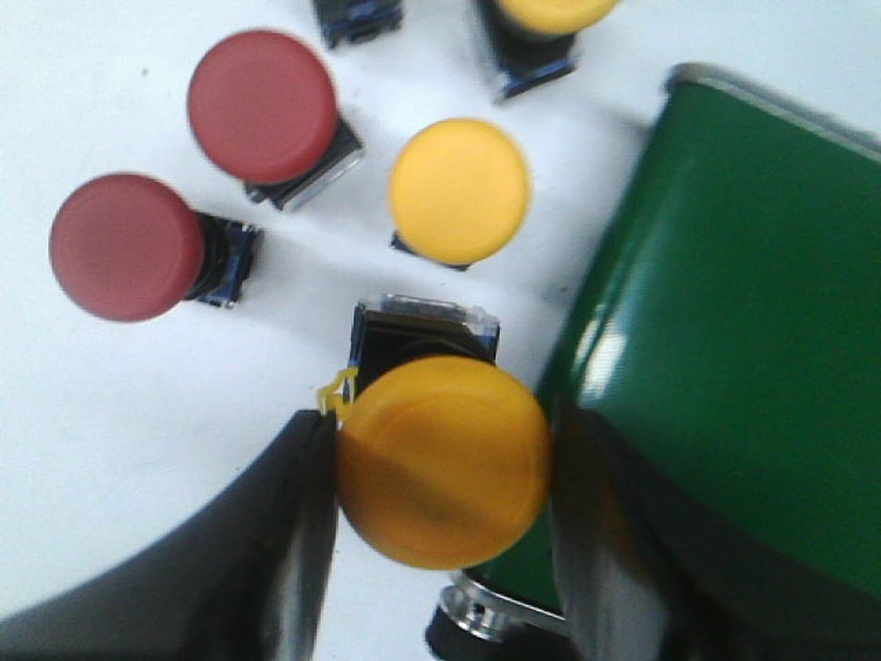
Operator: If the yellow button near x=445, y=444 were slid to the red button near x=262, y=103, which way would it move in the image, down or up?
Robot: up
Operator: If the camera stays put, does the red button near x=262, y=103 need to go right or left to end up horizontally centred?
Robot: right
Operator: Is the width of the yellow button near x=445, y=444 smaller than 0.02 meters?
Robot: no
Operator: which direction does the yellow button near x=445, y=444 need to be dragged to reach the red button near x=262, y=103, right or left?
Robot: left
